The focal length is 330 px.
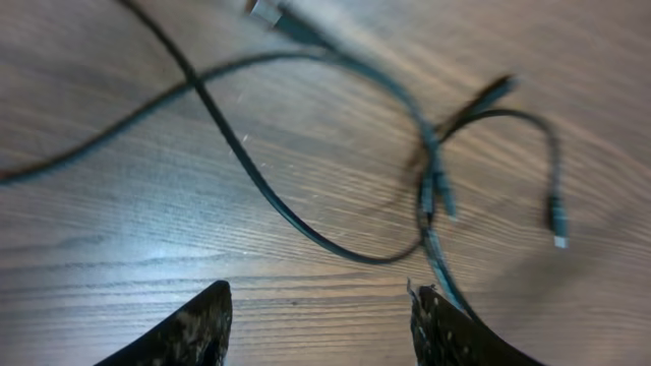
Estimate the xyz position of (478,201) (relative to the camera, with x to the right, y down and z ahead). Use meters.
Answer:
(0.122, 0.015, 0.264)

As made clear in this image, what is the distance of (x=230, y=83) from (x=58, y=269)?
15.0 cm

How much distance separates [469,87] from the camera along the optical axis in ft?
0.715

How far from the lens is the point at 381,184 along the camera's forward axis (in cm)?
23.1

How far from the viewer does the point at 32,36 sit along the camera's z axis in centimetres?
14.5

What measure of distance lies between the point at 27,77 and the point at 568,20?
0.311 m

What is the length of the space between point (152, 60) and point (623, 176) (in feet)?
1.280

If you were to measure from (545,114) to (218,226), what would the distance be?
24.9 centimetres

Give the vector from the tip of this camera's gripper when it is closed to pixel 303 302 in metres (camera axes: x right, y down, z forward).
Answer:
(-0.017, 0.059, 0.162)

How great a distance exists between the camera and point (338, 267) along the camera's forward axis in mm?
252

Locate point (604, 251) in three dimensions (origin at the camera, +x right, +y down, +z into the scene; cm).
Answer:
(29.6, 7.2, 34.7)

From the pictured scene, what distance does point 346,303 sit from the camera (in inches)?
10.67

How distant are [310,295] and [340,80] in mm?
161

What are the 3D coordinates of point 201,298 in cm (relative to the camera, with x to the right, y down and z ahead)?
(-3.0, 2.8, 8.0)

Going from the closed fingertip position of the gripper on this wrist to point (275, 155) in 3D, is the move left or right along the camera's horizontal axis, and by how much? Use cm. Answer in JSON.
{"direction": "left", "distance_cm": 3.0}

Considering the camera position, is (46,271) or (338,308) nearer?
(46,271)

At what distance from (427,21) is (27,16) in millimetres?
196

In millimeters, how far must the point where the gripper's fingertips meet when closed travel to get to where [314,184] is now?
126

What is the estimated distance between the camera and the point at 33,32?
14.5cm

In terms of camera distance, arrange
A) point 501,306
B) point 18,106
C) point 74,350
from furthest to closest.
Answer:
point 501,306, point 74,350, point 18,106

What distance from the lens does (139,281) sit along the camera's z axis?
0.690ft

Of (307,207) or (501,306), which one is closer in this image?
(307,207)

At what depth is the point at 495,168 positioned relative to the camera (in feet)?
0.834

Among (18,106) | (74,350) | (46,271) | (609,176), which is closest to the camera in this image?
(18,106)

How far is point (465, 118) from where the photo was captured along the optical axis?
0.746 ft

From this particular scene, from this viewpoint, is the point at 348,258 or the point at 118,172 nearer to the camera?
the point at 118,172

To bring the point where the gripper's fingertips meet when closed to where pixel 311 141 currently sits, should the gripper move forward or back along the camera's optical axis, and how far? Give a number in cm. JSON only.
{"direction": "forward", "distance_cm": 10.8}
